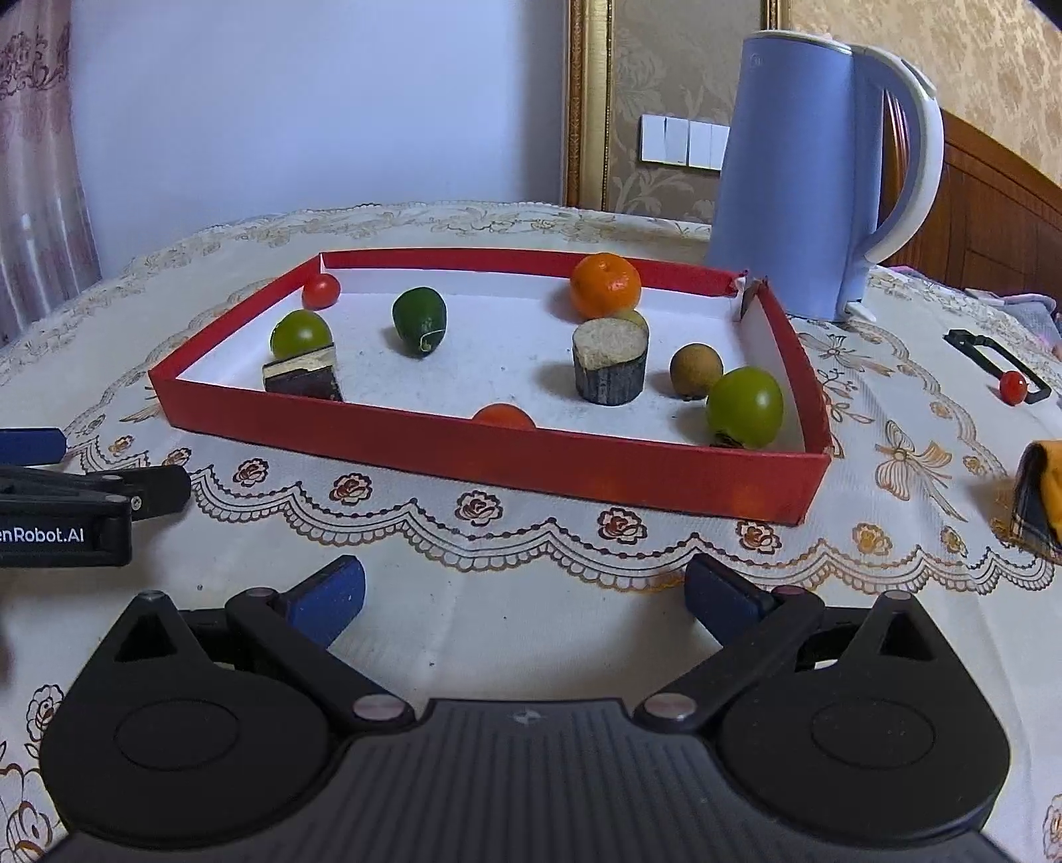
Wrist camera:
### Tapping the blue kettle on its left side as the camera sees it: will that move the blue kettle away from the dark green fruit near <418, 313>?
yes

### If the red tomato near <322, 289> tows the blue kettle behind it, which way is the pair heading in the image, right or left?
left

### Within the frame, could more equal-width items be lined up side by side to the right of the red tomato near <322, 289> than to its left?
yes

